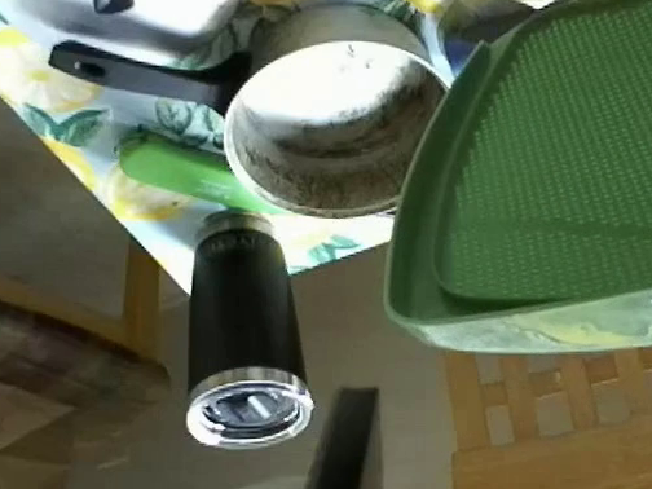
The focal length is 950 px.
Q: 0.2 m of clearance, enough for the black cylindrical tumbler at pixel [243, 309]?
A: Yep.
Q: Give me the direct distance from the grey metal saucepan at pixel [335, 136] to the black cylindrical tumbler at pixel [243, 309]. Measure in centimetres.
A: 15.0 cm.
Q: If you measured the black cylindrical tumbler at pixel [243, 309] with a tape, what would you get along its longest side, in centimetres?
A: 18.6 cm.
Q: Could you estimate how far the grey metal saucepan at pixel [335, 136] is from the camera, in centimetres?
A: 73.1 cm.
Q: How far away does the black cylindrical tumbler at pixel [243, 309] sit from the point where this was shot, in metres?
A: 0.722 m.
